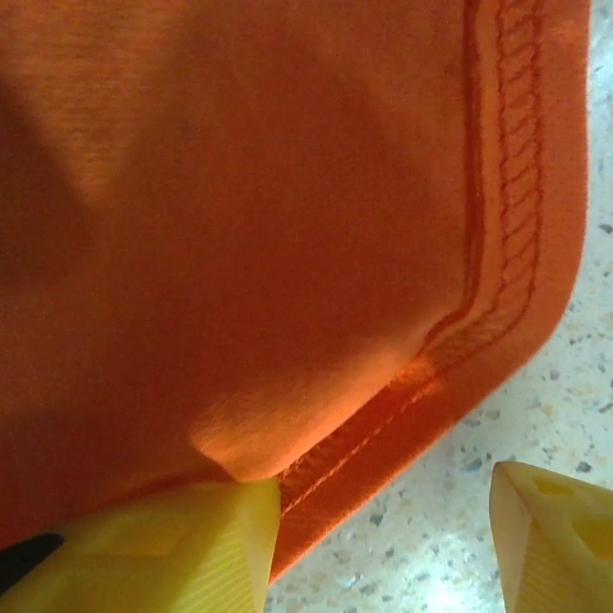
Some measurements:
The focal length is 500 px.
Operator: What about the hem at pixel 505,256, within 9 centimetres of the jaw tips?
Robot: yes
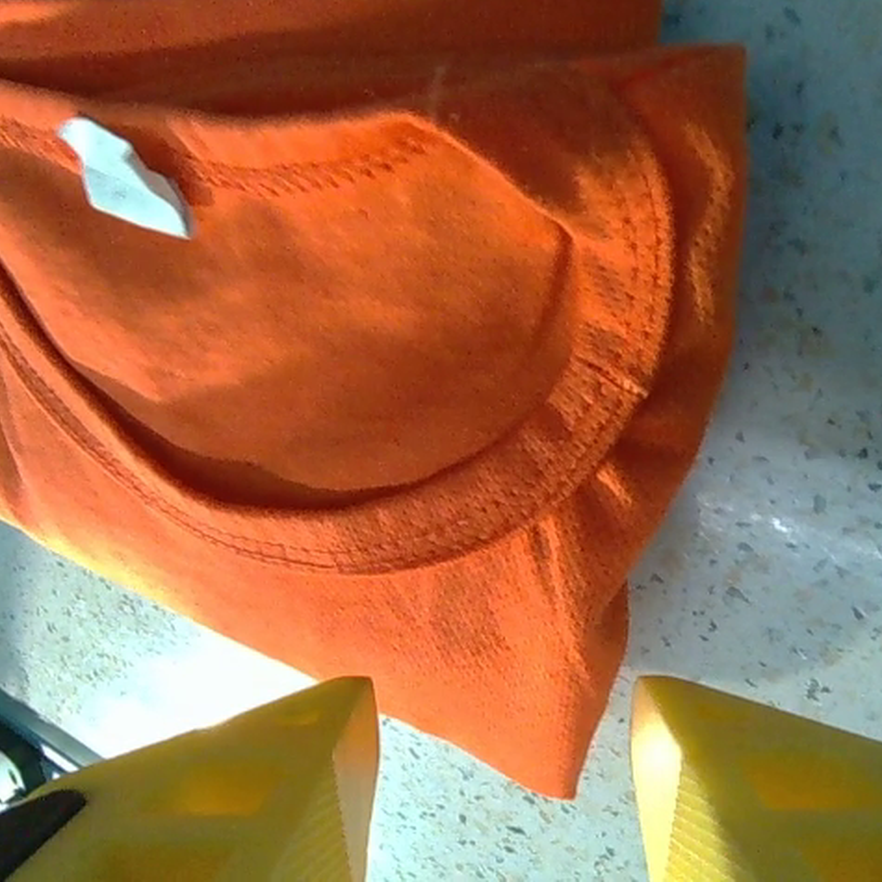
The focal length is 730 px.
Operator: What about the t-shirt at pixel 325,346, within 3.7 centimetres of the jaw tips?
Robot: no
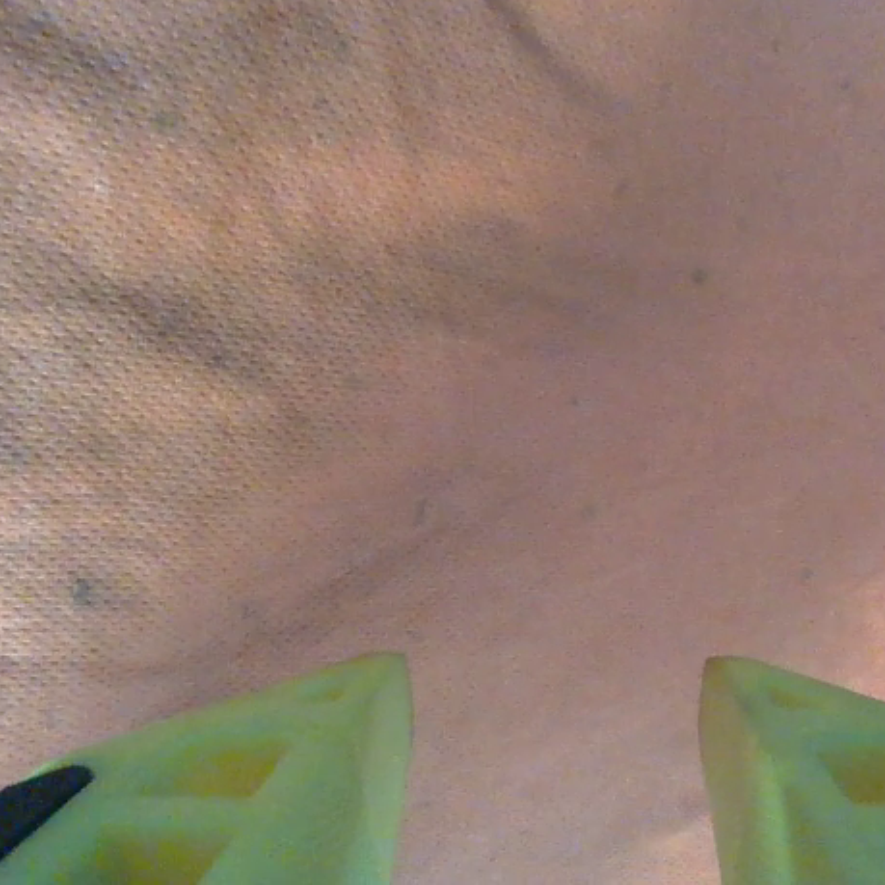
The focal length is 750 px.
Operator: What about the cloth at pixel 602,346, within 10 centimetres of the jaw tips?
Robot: yes
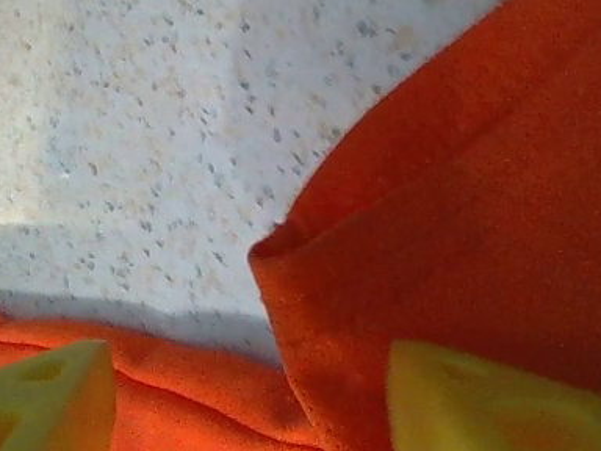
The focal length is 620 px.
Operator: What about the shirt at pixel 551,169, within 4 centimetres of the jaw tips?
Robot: no
